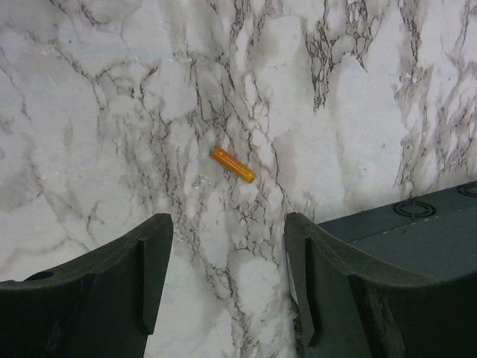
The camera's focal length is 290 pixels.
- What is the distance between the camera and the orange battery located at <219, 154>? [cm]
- 23.1 centimetres.
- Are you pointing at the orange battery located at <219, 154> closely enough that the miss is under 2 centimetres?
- No.
